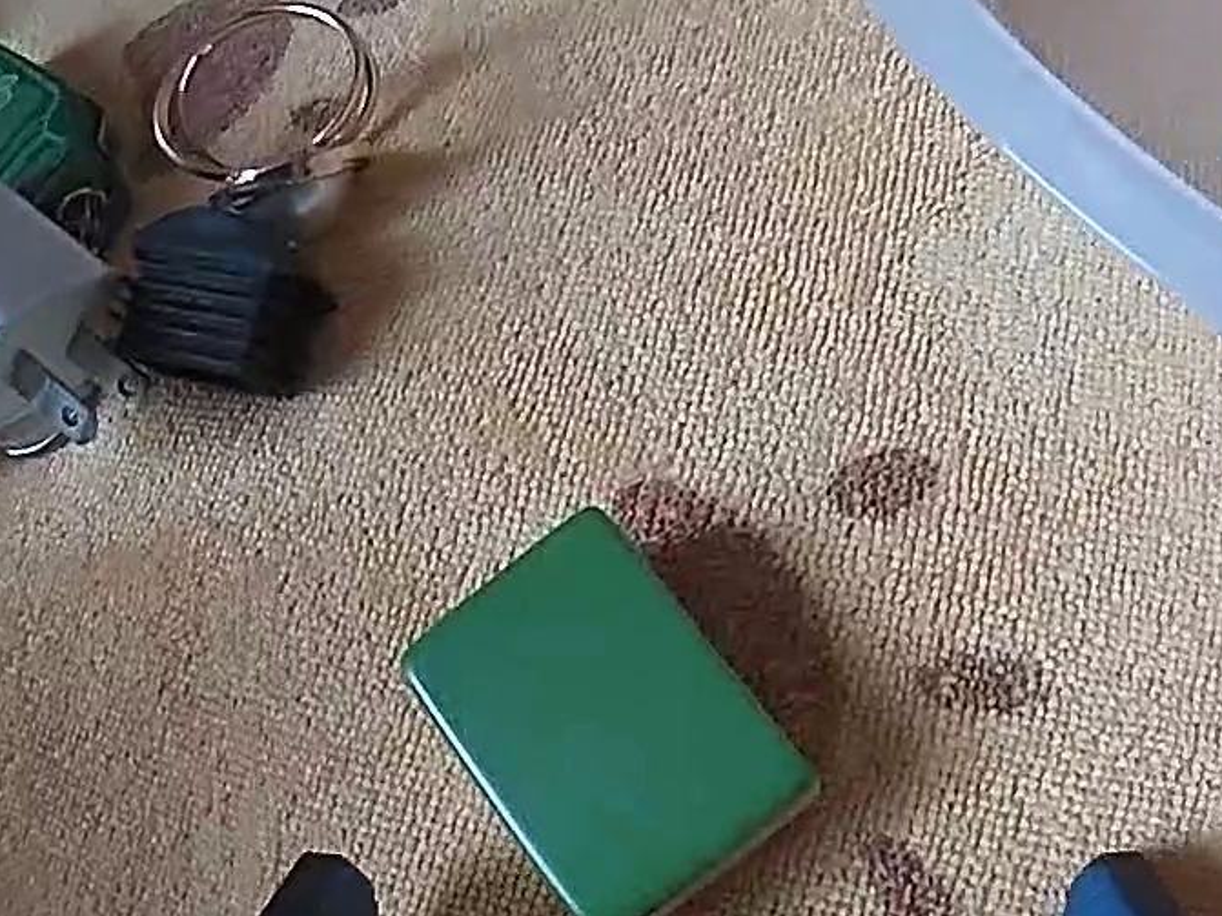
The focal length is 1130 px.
Prompt: what depth is the green block at pixel 574,687 at
Response: 0.124m

Prompt: How long does the green block at pixel 574,687 measure from end to end?
Response: 0.042m

Prompt: I'm about to grab the green block at pixel 574,687. How wide is it?
Response: 0.030m

